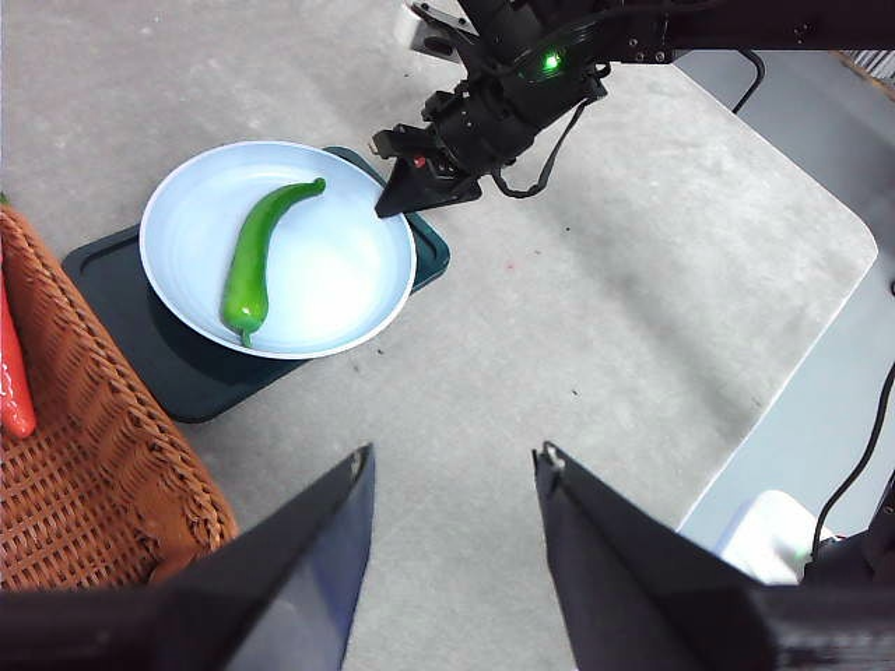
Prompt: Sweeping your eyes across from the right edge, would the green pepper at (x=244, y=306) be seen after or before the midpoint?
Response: after

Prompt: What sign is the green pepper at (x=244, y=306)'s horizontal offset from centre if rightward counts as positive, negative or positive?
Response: negative

